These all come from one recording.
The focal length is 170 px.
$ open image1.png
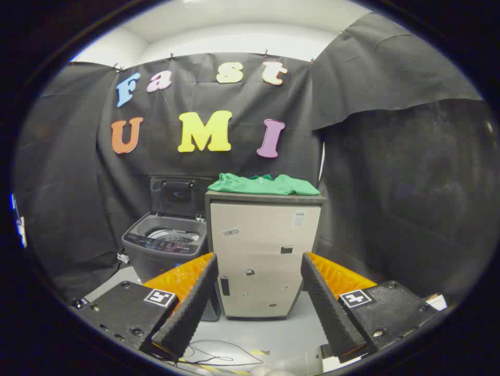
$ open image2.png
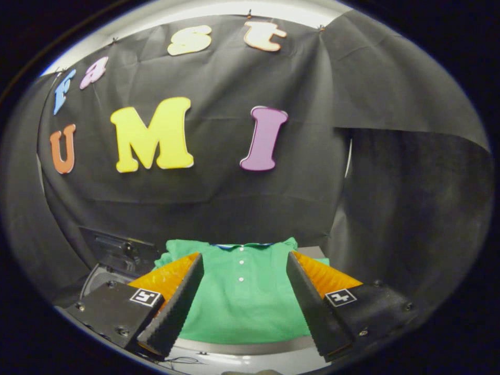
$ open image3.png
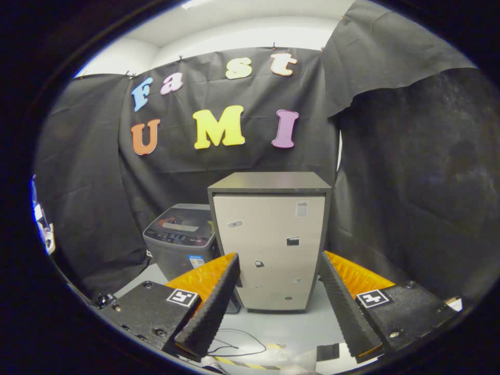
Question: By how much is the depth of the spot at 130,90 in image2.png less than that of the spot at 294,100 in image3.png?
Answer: 0.531 metres

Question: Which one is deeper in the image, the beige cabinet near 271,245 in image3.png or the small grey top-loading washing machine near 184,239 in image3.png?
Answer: The small grey top-loading washing machine

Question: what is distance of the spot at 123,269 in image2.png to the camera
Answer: 0.406 metres

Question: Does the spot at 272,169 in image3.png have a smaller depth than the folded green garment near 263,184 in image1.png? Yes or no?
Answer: No

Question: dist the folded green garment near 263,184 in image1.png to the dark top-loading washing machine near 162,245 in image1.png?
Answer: 0.507 metres

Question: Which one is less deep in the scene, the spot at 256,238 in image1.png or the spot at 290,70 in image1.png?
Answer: The spot at 256,238 in image1.png

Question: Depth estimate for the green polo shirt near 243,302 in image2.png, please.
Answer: 0.232 metres

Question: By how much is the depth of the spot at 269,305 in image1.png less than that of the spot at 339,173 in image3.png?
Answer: 0.341 metres

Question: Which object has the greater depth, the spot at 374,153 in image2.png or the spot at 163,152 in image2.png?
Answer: The spot at 163,152 in image2.png

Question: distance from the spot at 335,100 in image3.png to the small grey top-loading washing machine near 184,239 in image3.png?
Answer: 1.131 metres

